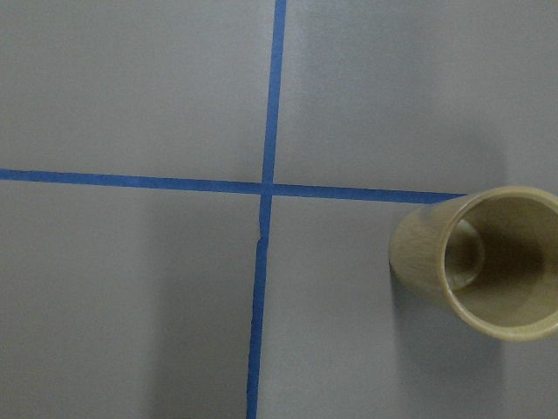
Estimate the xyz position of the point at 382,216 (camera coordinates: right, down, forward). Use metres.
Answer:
(0.088, 0.008, 0.348)

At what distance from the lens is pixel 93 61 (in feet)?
1.220

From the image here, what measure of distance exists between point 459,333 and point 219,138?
0.266m

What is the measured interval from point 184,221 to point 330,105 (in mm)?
166

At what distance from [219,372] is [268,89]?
0.252 m

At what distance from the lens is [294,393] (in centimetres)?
34.5

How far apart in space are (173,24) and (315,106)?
0.495 feet

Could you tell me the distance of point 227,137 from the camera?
14.19 inches

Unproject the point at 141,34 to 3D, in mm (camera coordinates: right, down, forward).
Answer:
(-127, -160, 370)

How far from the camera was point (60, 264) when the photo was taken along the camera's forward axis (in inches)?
14.34

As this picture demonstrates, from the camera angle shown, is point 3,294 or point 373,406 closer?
point 373,406

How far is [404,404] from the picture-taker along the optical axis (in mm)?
339

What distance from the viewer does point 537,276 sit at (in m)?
0.259

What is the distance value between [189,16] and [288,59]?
0.327 ft

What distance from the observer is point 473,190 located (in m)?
0.346

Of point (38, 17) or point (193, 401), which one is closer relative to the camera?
point (193, 401)

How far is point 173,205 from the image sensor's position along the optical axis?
361 mm

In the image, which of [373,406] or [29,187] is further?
[29,187]

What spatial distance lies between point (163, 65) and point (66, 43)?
0.096m

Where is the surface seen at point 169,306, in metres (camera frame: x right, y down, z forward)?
(-0.098, 0.087, 0.356)

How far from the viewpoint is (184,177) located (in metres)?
0.361
